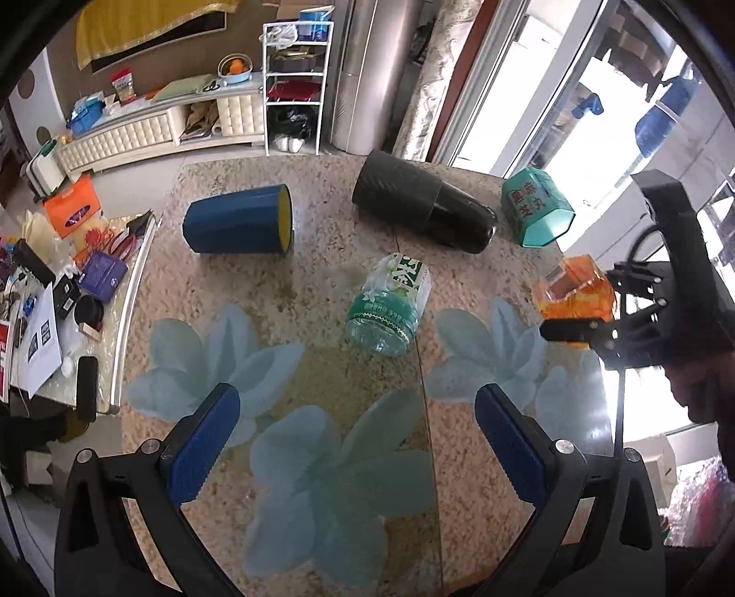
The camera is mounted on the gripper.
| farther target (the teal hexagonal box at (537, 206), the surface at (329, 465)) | The teal hexagonal box at (537, 206) |
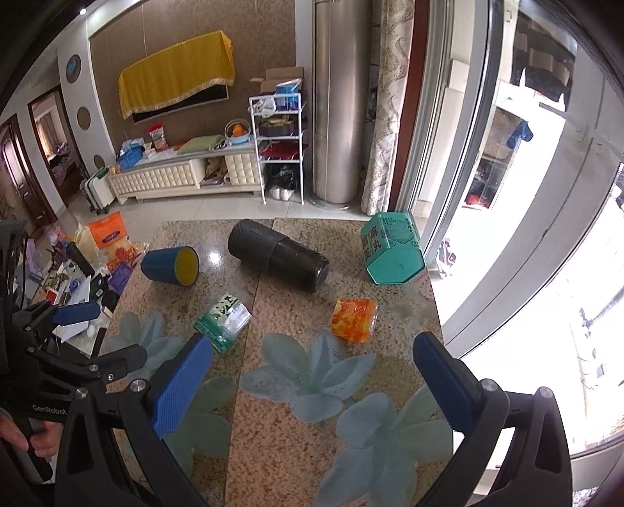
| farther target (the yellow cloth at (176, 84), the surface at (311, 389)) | The yellow cloth at (176, 84) |
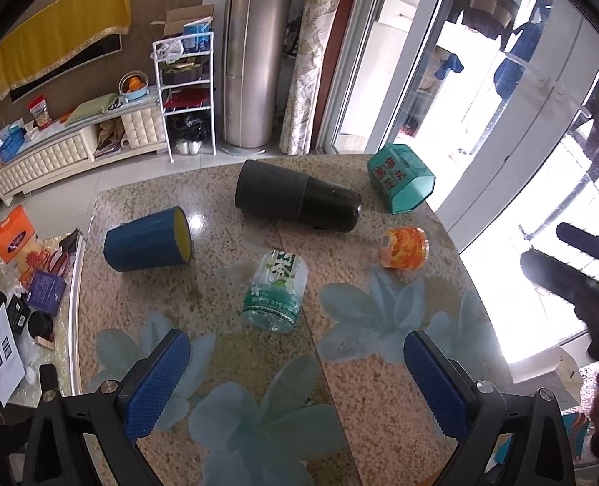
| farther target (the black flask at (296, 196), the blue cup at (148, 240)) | The black flask |
